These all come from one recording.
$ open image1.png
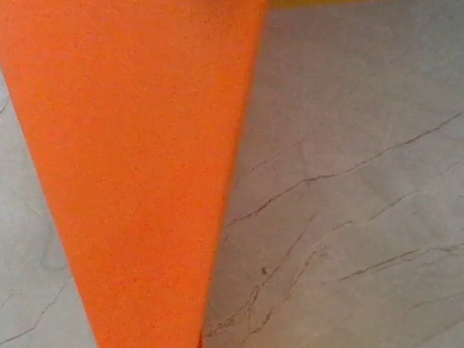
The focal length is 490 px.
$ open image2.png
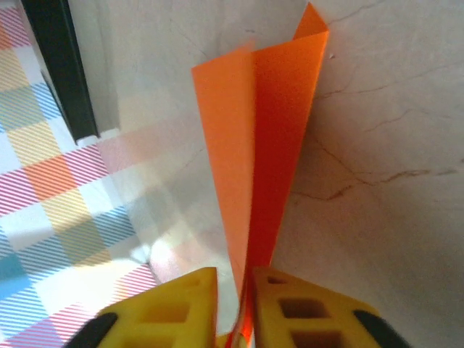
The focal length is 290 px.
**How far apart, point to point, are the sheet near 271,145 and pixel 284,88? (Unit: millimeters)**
18 mm

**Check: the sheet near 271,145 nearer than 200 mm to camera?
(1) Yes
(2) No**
1

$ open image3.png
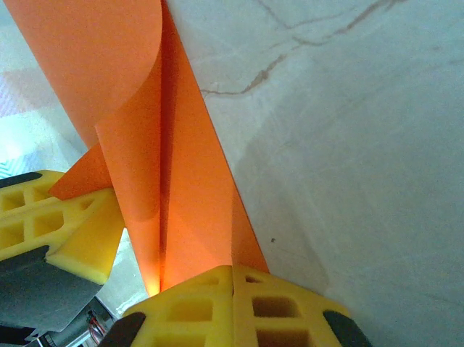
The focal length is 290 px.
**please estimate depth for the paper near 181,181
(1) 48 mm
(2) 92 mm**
2

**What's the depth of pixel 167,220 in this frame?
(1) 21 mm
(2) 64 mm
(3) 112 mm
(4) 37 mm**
3

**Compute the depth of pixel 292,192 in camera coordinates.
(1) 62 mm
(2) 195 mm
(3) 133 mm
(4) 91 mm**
1

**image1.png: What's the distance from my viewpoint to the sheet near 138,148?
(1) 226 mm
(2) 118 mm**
2

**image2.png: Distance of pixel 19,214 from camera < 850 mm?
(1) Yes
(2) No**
1

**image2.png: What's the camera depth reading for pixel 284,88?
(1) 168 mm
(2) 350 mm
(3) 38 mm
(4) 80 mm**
4

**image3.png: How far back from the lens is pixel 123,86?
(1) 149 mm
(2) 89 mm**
2

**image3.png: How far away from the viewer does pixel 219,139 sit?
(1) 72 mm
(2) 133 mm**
1

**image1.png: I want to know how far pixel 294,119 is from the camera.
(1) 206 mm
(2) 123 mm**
2

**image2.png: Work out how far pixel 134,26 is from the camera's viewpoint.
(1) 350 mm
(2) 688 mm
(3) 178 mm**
3

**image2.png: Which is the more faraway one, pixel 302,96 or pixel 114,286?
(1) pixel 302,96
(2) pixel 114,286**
2

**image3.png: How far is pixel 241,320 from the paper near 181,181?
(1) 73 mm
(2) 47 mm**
2

